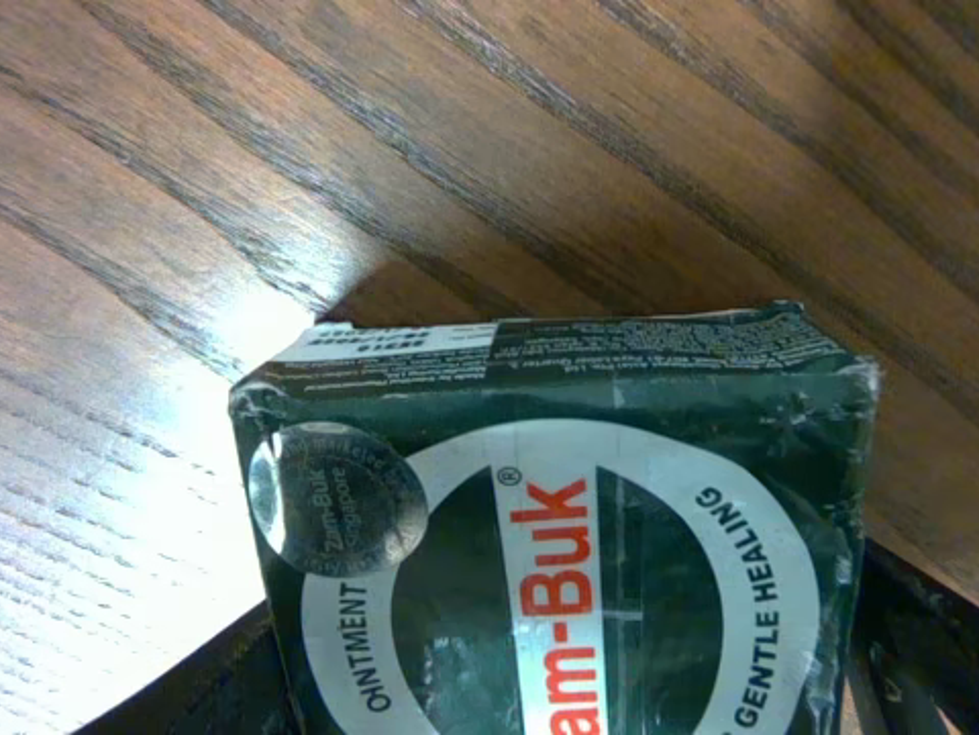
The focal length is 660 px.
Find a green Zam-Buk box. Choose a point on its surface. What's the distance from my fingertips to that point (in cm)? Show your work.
Where the fingertips would meet: pixel (563, 608), depth ≈ 9.5 cm
Green Zam-Buk box: pixel (555, 493), depth ≈ 6.3 cm
Ahead = object depth − fingertip depth = 6.3 − 9.5 = -3.2 cm
Right of the fingertips ≈ -0.1 cm
Down from the fingertips ≈ -2.3 cm
Straight-line distance = √(ahead² + right² + down²) = √((-3.2)² + (-0.1)² + (-2.3)²) = 3.9 cm
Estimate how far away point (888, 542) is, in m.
0.095
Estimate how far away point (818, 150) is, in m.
0.078
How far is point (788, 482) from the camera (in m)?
0.063
